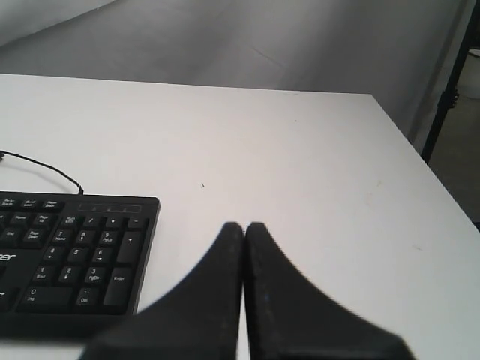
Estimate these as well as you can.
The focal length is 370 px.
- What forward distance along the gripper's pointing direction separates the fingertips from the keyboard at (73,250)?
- 6.4 inches
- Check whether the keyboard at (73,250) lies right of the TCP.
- No
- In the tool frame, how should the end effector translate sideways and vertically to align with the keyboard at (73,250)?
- 5.4 inches to the left; 3.9 inches down
